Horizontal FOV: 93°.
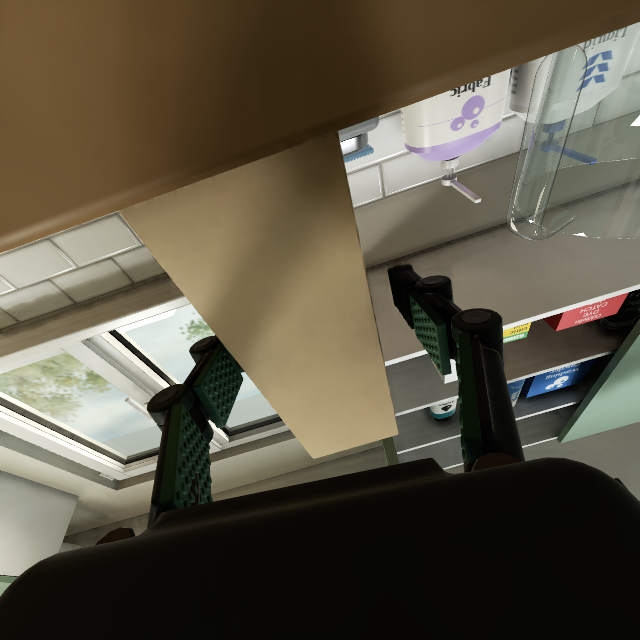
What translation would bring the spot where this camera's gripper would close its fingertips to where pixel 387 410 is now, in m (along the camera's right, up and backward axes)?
(0.039, -0.053, -0.003)

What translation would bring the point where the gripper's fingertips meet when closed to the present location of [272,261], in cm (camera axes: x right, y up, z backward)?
(-1.5, 1.8, 7.5)

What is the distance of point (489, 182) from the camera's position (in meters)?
0.692

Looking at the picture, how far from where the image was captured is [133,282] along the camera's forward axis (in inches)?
27.94

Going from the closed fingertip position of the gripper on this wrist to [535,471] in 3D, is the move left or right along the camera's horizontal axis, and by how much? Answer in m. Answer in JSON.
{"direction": "right", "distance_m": 0.028}

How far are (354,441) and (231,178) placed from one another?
17.0cm

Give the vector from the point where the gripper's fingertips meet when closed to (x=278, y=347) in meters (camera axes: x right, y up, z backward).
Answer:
(-0.017, -0.012, 0.048)

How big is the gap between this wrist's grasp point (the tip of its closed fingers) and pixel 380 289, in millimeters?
581

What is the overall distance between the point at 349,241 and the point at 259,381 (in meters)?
0.076

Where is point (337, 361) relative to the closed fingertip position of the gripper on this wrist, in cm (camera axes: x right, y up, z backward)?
(0.8, -1.9, 3.5)

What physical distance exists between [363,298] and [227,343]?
0.055m

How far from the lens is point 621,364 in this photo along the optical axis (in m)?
0.718

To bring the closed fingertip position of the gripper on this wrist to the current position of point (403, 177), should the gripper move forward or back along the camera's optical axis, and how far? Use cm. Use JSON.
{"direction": "forward", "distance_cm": 47.6}

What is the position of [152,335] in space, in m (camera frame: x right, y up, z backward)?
(-1.687, -0.156, -3.047)

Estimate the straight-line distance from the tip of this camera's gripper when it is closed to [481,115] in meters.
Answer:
0.460

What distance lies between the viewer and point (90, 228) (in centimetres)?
61.0

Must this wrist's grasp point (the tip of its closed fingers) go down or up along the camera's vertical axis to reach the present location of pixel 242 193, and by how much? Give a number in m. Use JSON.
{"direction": "up", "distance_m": 0.033}

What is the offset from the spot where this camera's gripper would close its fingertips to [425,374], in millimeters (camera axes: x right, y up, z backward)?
(284, -147, -644)

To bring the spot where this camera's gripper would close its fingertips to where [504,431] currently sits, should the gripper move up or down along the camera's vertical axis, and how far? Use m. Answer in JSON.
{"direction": "down", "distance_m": 0.027}

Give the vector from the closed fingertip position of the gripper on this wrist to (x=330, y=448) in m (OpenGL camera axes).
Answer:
(0.007, -0.084, -0.025)
